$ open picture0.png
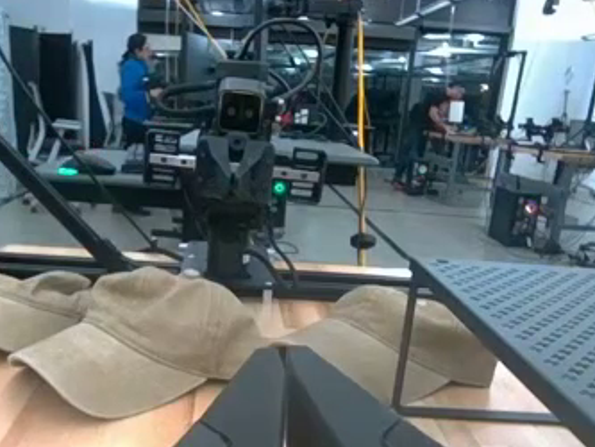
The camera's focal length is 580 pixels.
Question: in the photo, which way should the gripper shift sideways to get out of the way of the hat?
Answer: right

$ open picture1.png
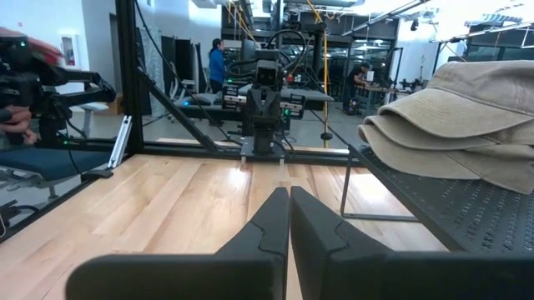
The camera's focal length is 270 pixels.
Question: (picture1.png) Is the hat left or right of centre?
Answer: right

